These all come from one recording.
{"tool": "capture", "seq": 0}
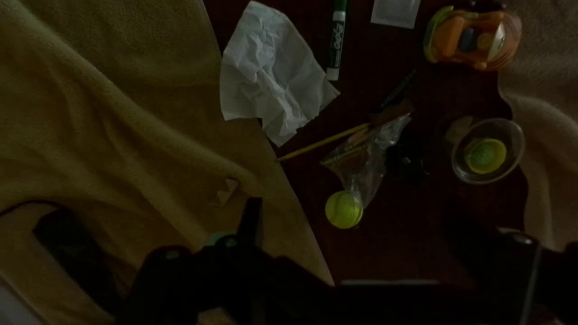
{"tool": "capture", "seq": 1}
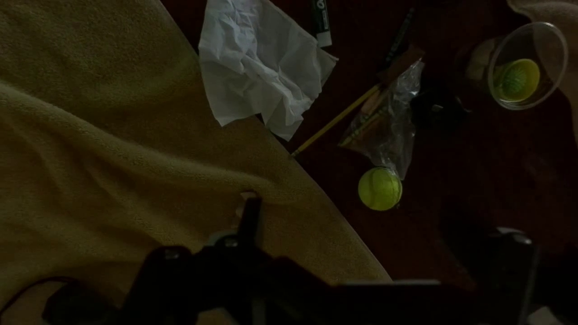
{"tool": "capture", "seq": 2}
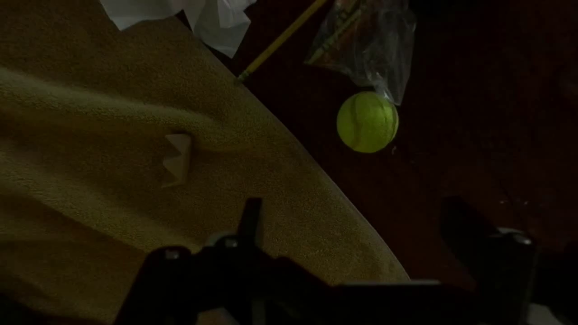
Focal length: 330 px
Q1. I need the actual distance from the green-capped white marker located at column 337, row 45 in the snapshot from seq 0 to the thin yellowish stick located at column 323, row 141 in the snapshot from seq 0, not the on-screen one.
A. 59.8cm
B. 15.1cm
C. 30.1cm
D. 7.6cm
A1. B

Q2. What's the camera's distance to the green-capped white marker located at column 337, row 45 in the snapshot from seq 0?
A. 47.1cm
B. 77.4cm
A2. A

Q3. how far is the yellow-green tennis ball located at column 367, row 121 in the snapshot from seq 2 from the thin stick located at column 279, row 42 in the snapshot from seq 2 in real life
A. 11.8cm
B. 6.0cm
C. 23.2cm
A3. A

